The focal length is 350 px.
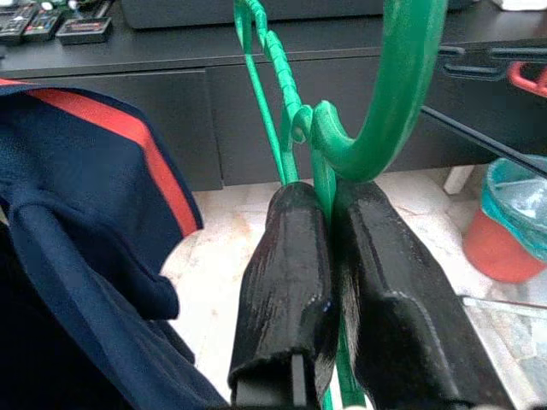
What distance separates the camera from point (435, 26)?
0.169ft

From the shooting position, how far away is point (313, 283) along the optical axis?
0.06 meters

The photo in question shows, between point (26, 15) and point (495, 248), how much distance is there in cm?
126.2

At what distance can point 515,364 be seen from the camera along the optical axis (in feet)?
2.67

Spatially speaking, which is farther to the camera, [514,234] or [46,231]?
[514,234]

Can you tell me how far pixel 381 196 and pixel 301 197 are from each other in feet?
0.06

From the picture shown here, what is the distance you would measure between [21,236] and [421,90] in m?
0.14

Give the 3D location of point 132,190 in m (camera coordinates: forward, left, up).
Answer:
(0.169, 0.069, 0.006)

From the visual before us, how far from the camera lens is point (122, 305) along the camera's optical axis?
0.431 ft

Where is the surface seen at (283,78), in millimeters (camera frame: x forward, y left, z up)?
(134, -4, 48)

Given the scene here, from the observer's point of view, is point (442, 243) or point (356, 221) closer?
point (356, 221)

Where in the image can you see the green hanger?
(385, 102)

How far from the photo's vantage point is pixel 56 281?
12.3 centimetres

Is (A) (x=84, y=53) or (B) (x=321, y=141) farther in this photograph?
(A) (x=84, y=53)

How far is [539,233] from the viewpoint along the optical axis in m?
0.77

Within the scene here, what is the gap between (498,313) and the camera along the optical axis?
90.8 centimetres

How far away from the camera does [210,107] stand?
0.70 meters

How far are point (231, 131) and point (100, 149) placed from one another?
608mm
